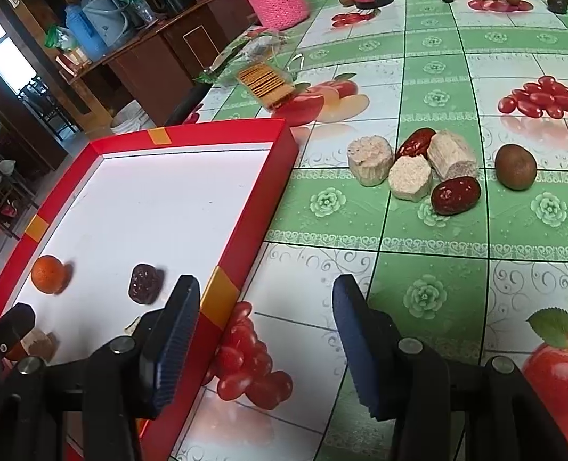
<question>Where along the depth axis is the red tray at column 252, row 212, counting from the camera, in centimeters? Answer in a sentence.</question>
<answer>The distance from the camera to the red tray at column 252, row 212 is 18.5 centimeters.</answer>
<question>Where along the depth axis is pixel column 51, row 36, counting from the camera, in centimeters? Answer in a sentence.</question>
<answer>The distance from the camera to pixel column 51, row 36 is 122.5 centimeters.</answer>
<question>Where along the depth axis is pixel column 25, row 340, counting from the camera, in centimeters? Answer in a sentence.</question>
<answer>The distance from the camera to pixel column 25, row 340 is 18.0 centimeters.</answer>
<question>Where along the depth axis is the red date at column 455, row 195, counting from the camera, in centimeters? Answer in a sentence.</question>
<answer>The distance from the camera to the red date at column 455, row 195 is 14.8 centimeters.</answer>
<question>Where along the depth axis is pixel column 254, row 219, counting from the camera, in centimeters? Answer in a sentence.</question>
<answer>The distance from the camera to pixel column 254, row 219 is 18.7 centimeters.</answer>
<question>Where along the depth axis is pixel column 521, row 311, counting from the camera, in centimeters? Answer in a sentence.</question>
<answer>The distance from the camera to pixel column 521, row 311 is 11.5 centimeters.</answer>
